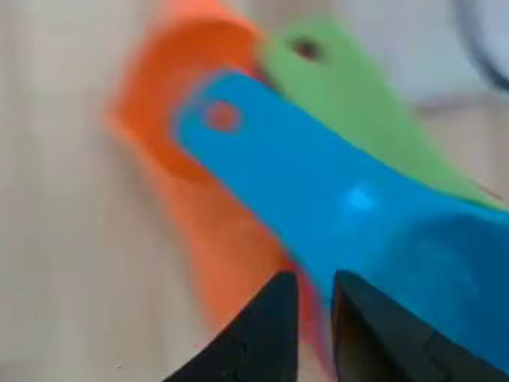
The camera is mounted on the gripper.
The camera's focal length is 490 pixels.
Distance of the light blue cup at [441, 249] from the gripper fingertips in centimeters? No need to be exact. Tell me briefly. From the fingertips, the distance to the light blue cup at [441, 249] comes to 6 centimetres.
